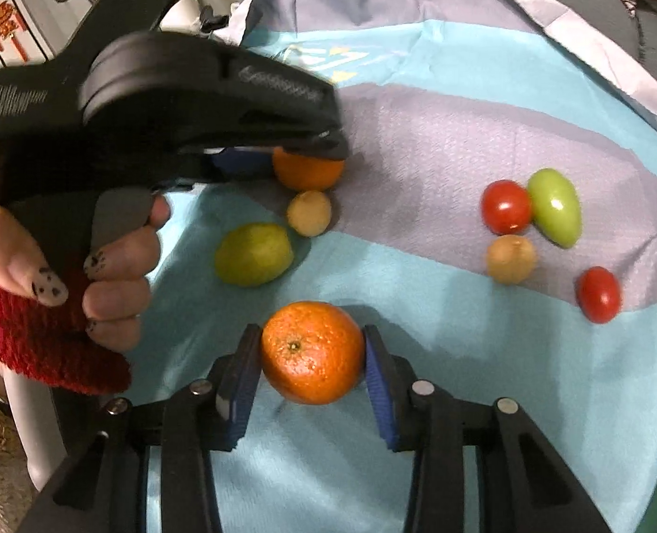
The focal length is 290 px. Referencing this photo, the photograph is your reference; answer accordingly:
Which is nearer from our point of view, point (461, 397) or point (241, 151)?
point (461, 397)

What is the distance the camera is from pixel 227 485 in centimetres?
10.3

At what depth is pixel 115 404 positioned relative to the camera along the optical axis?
61 mm

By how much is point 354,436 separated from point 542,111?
292mm

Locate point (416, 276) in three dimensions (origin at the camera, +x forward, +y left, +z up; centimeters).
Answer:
(14.7, -4.6, -0.5)

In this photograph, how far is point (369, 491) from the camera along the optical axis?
94 millimetres

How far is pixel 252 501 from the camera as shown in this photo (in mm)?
97

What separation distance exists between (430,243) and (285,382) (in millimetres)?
107

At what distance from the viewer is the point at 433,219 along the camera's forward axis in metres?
0.160

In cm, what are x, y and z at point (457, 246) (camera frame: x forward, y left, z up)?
(14.9, -7.1, 1.1)

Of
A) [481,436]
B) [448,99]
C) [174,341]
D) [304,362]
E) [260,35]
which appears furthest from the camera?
[260,35]

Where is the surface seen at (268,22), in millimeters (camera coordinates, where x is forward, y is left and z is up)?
(400, 109, 468)

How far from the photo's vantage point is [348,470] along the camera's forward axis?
0.334ft

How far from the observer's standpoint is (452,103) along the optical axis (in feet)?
0.568

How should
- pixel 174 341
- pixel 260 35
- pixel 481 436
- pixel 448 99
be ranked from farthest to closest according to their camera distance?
1. pixel 260 35
2. pixel 448 99
3. pixel 174 341
4. pixel 481 436

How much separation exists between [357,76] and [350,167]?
0.152 m

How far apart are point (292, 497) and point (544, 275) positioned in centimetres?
16.6

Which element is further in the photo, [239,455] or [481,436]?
[239,455]

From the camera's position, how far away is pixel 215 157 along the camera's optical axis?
0.149 m

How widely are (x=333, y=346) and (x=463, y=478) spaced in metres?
0.062

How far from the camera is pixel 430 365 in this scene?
0.122 meters

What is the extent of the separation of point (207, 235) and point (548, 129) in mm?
239

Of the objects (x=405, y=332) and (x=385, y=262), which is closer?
(x=405, y=332)
